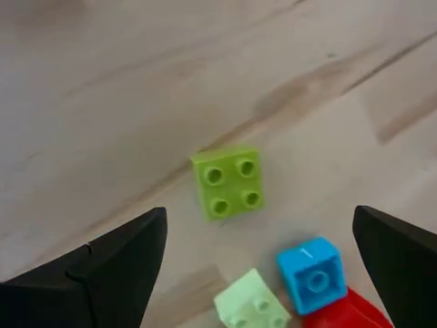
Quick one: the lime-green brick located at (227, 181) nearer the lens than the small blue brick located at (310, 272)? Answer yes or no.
Yes.

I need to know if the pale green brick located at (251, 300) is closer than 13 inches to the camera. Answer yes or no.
Yes.

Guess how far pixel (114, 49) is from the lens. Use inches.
5.4 inches.

